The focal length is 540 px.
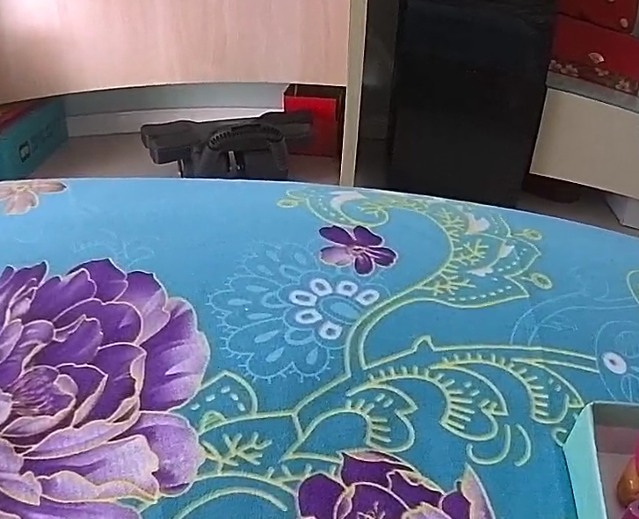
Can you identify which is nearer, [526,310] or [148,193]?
[526,310]

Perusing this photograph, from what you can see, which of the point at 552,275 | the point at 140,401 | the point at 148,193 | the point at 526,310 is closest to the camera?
the point at 140,401

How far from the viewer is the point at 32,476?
183mm

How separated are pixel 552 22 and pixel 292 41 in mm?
605

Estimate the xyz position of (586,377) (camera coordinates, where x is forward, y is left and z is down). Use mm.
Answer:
(245, -136, 51)

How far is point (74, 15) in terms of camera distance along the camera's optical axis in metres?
1.223

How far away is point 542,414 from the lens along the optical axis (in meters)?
0.226

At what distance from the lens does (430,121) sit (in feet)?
3.879

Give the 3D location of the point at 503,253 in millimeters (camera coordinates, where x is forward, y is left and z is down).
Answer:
(319, -111, -8)

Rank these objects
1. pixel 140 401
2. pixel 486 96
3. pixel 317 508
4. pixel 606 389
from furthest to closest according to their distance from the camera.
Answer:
pixel 486 96
pixel 606 389
pixel 140 401
pixel 317 508

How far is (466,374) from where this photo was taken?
241 millimetres

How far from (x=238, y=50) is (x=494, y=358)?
48.06 inches

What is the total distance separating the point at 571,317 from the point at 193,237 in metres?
0.222

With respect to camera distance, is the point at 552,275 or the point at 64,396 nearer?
the point at 64,396

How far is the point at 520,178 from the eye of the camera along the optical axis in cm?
122.3

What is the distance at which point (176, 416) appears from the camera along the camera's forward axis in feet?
0.699

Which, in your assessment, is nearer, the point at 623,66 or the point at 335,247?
the point at 335,247

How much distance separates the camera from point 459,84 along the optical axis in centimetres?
112.8

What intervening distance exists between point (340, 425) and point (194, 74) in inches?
50.78

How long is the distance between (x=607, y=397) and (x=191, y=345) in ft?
0.678

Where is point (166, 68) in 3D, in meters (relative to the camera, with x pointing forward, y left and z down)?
(1.319, 0.376, -0.520)

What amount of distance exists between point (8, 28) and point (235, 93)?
0.676 meters

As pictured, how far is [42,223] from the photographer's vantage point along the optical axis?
33.8 cm
